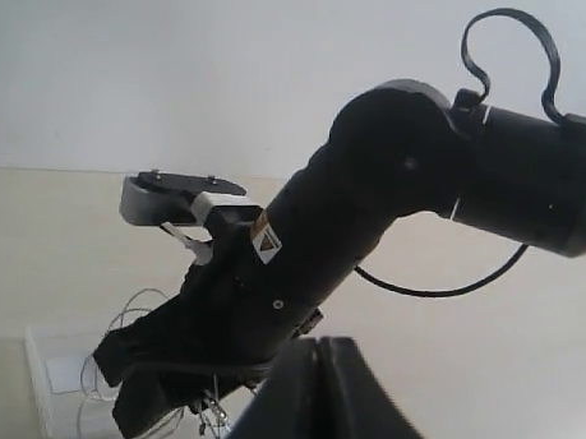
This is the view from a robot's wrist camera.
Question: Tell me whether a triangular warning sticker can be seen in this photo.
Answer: Yes, there is a triangular warning sticker in view.

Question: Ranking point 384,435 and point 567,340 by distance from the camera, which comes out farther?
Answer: point 567,340

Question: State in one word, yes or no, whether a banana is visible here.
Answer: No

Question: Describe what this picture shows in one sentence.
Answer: A black robot arm reaches down over a pale surface near a shallow white container, with a dark blurry shape at the bottom edge.

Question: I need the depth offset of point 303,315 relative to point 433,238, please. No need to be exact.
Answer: -48 cm

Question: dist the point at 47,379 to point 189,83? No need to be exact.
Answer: 36 cm

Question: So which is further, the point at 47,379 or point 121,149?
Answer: point 121,149

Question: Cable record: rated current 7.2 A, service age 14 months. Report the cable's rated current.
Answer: 7.2 A

